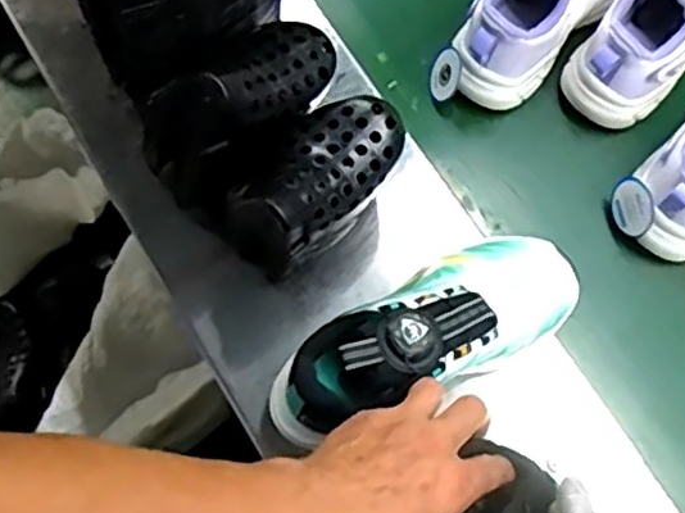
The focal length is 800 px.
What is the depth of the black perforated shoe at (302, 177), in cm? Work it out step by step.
Edges: (385, 99), (250, 262)
True span parallel to the image plane ≈ 15.3 cm
Span in the image = √((385 - 250)² + (262 - 99)²) = 212 px
Distance = focal length × true span / span in the image = 800 × 15.3 / 212 = 57.7 cm
